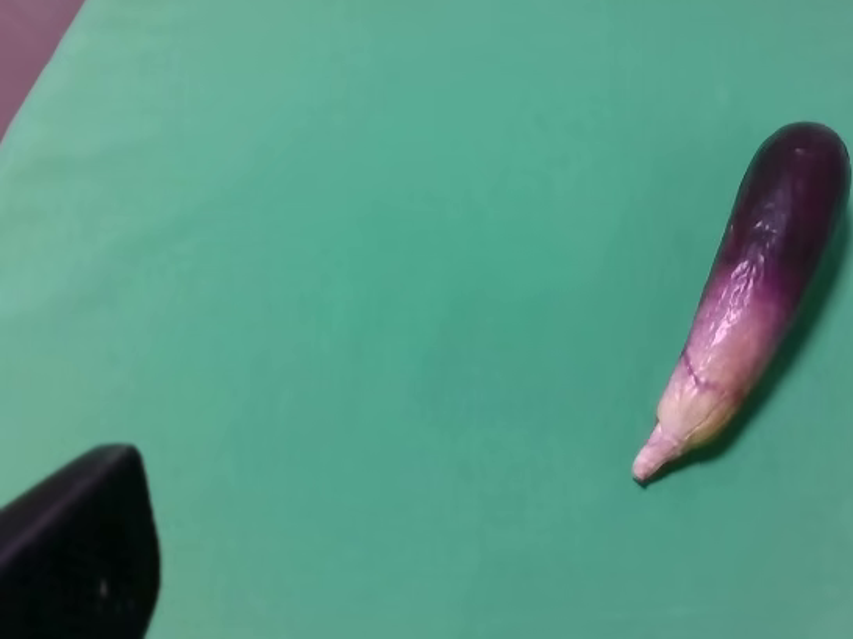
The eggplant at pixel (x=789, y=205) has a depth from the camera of 36.9 centimeters.
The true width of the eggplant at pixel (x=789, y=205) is 3.4 centimeters.
